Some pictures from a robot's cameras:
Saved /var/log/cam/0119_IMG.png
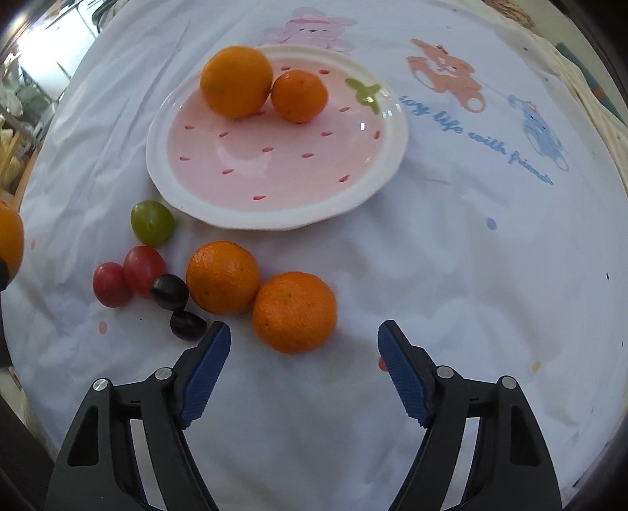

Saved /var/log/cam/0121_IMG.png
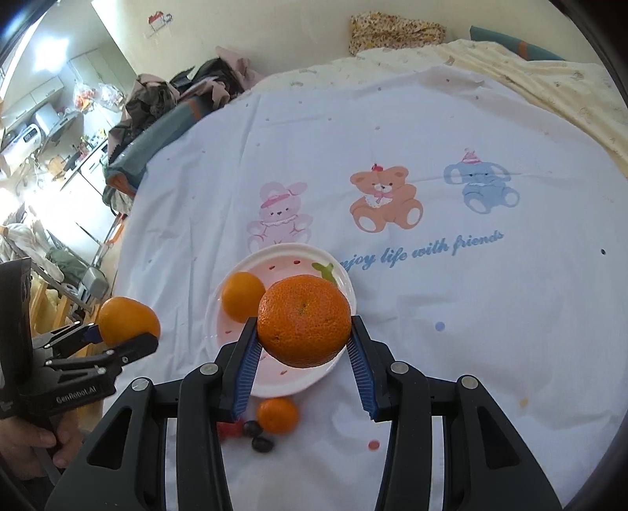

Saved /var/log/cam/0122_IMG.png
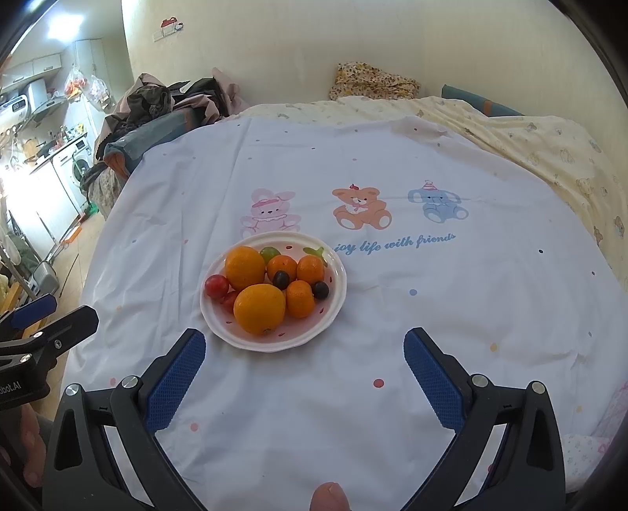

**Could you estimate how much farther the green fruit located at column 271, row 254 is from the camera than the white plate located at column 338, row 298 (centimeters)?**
6.0

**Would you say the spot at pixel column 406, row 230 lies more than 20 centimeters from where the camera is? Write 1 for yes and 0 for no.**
1

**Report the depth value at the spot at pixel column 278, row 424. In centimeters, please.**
20.3

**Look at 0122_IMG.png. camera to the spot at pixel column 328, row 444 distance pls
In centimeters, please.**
18.0

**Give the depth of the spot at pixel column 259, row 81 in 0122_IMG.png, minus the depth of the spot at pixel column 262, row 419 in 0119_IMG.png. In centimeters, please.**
108.8

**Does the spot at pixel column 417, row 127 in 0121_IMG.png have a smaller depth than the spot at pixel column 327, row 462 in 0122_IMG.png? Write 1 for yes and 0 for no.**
0

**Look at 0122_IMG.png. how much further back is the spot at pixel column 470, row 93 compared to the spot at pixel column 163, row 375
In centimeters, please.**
78.0

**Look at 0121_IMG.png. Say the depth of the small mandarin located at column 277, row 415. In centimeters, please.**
20.5

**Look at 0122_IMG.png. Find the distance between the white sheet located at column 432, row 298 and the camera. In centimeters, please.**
28.3

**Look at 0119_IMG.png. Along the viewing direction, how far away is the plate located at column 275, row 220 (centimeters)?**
13.4

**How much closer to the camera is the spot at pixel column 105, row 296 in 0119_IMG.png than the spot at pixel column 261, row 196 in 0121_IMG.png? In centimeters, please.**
30.9

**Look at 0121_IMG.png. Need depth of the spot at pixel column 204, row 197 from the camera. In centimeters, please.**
48.0

